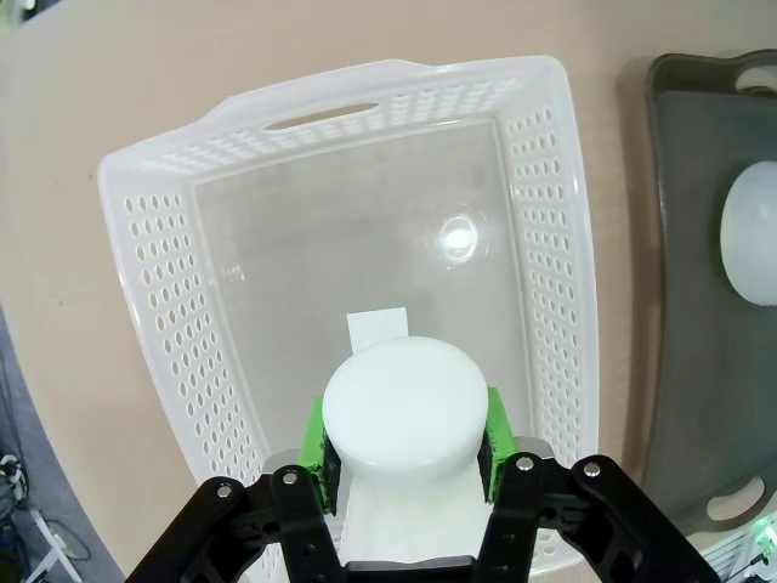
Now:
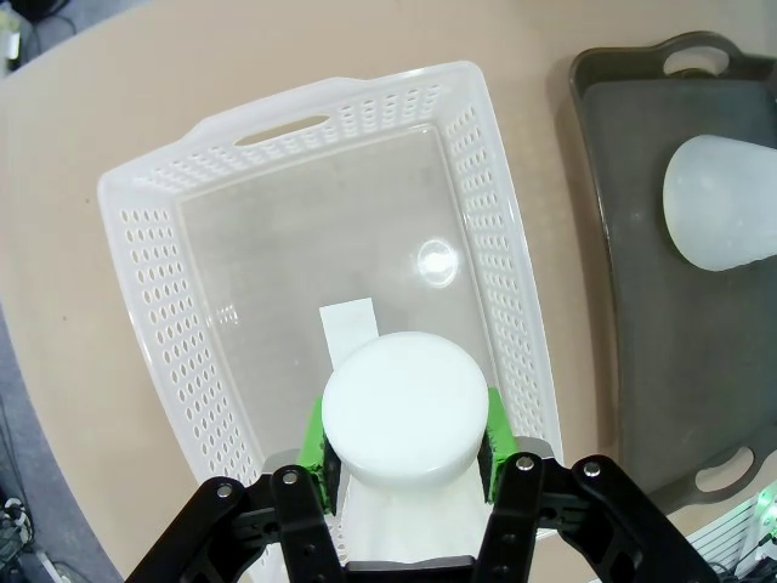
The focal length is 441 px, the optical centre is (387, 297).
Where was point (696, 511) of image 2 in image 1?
[705, 537]
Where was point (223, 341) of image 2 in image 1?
[238, 342]
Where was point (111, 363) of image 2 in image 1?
[112, 355]
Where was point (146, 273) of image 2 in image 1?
[153, 271]
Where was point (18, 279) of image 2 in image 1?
[14, 258]
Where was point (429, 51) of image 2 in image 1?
[491, 33]
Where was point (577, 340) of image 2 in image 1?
[617, 365]
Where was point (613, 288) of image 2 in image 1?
[663, 316]
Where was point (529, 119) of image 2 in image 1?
[595, 122]
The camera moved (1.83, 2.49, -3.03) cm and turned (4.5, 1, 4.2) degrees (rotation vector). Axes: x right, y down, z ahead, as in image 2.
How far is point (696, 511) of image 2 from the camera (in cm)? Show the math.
In image 1: (705, 537)
Lens distortion: too large to triangulate
Depth ≈ 34.4 cm
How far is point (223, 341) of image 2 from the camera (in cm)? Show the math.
In image 1: (238, 342)
Lens distortion: too large to triangulate
Depth ≈ 28.9 cm
